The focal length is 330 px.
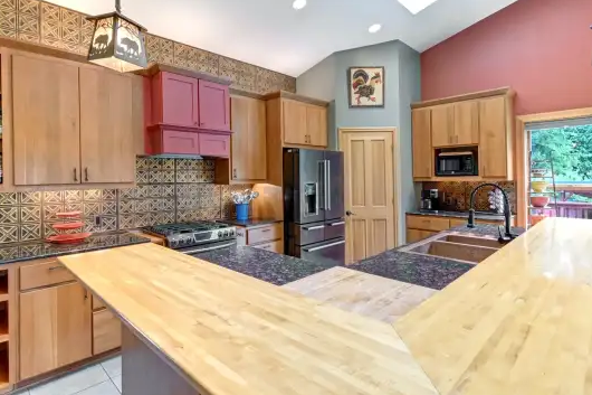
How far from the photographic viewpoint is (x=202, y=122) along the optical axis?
3.38 meters

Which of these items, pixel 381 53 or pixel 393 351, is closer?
pixel 393 351

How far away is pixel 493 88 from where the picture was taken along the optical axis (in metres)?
4.42

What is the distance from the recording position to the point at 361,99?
4.57 meters

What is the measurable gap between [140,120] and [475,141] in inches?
157

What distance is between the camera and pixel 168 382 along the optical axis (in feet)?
3.95

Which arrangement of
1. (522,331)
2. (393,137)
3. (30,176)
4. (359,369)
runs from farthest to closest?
(393,137)
(30,176)
(522,331)
(359,369)

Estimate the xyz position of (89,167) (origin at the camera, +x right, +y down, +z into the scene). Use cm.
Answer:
(-174, -26, 278)

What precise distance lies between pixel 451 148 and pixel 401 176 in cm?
81

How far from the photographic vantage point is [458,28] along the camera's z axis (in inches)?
180

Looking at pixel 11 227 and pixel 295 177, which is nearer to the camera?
pixel 11 227

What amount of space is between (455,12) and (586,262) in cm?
378

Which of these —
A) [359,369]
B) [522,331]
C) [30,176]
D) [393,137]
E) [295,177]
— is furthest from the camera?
[393,137]

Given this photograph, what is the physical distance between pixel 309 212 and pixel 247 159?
3.20 ft

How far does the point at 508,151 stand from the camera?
13.7 feet

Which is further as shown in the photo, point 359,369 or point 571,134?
point 571,134

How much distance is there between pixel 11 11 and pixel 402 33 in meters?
4.14

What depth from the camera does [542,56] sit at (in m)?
4.11

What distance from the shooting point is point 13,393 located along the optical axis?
225cm

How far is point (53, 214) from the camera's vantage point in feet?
9.24

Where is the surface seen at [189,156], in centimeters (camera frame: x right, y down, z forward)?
(-112, -44, 347)

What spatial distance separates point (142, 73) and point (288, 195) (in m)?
1.98

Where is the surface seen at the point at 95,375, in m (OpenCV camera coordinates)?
(-1.49, 1.32, 2.48)
